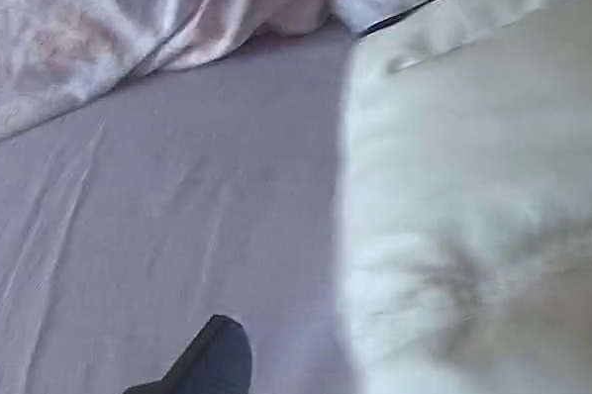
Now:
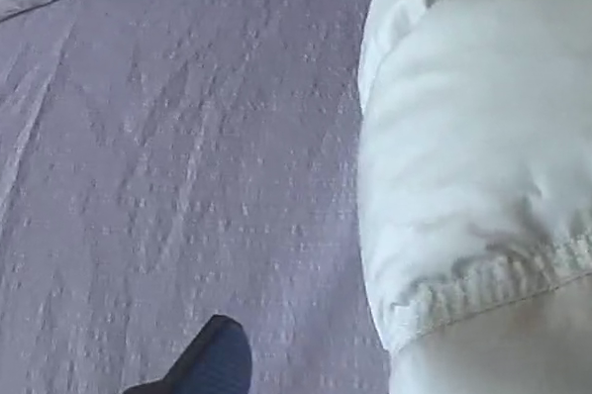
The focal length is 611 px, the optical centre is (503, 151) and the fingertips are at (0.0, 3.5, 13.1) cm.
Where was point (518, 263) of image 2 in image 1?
[448, 295]
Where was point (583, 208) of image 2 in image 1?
[497, 245]
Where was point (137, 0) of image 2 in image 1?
[159, 99]
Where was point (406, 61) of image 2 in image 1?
[365, 129]
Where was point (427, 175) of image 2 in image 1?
[376, 225]
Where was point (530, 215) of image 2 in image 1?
[459, 252]
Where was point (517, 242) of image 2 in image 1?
[447, 276]
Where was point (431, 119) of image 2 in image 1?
[380, 176]
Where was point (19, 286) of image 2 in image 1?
[62, 351]
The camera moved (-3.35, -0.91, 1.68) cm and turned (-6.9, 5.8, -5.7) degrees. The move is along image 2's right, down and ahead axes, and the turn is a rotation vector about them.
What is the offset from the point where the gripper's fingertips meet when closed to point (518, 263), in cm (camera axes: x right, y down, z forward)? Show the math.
In image 1: (448, 295)
Lens distortion: small
With the camera's turn undone = (448, 295) rotated by (6.9, -5.8, 5.7) degrees = (376, 212)
Disparity in x = 376 - 518 = -142 px
Pixels from centre = 376 - 503 = -127 px
Depth = (focal length * move right - pixels from centre * move ahead) / disparity = (611 * (-3.35) - (-127) * 1.68) / (-142) = (-2046.85 - (-213.36)) / (-142) = -1833.49 / (-142) = 12.9 cm
Right of the camera = (x - centre x) * depth / focal length = (518 - 503) * 12.9 / 611 = 0.3 cm
Down from the camera = (y - centre y) * depth / focal length = (263 - 151) * 12.9 / 611 = 2.4 cm
Offset = (right, down, depth) - fingertips = (0.3, 2.4, 12.9) - (0.0, 3.5, 13.1) = (0.3, -1.1, -0.2) cm
Would the fingertips close on that exact spot? maybe
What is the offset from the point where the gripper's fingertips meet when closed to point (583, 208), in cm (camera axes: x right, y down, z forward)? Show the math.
In image 1: (497, 245)
Lens distortion: small
With the camera's turn undone = (497, 245) rotated by (6.9, -5.8, 5.7) degrees = (430, 167)
Disparity in x = 430 - 583 = -153 px
Pixels from centre = 430 - 503 = -73 px
Depth = (focal length * move right - pixels from centre * move ahead) / disparity = (611 * (-3.35) - (-73) * 1.68) / (-153) = (-2046.85 - (-122.64)) / (-153) = -1924.21 / (-153) = 12.6 cm
Right of the camera = (x - centre x) * depth / focal length = (583 - 503) * 12.6 / 611 = 1.6 cm
Down from the camera = (y - centre y) * depth / focal length = (208 - 151) * 12.6 / 611 = 1.2 cm
Offset = (right, down, depth) - fingertips = (1.6, 1.2, 12.6) - (0.0, 3.5, 13.1) = (1.6, -2.3, -0.5) cm
Would the fingertips close on that exact spot? no
